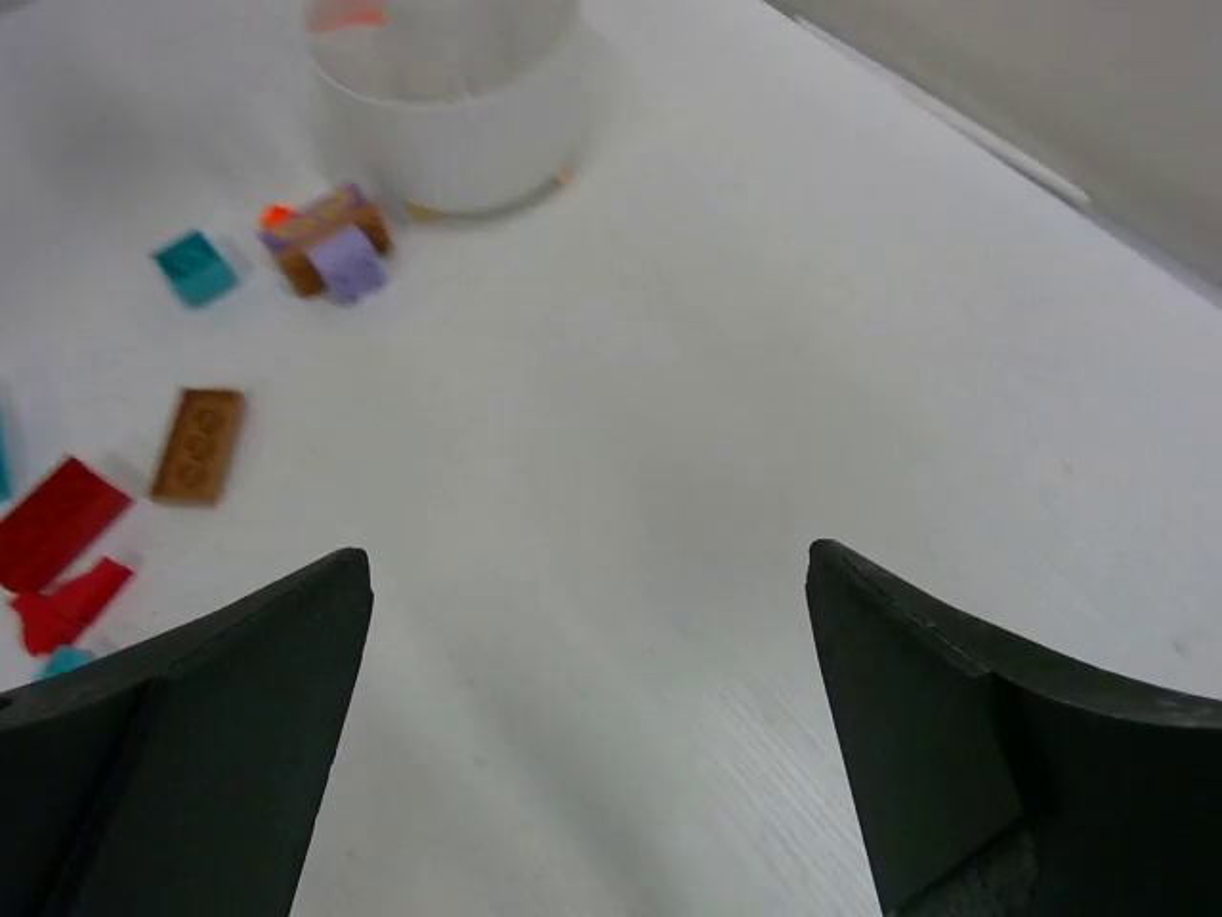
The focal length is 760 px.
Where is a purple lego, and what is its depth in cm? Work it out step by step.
Location: (346, 258)
Edge pixels: (324, 280), (373, 251)
Apparent span = √((373 − 324)² + (280 − 251)²) = 57 px
Real span ≈ 3.1 cm
Distance from the camera = focal length × real span / apparent span = 760 × 3.1 / 57 = 41.3 cm
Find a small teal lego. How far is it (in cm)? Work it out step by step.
Location: (197, 272)
Edge pixels: (178, 239), (215, 299)
Apparent span = √((215 − 178)² + (299 − 239)²) = 70 px
Real span ≈ 4.0 cm
Distance from the camera = focal length × real span / apparent span = 760 × 4.0 / 70 = 43.4 cm
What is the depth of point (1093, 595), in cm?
35.5
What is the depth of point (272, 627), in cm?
10.6
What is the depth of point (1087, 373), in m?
0.405
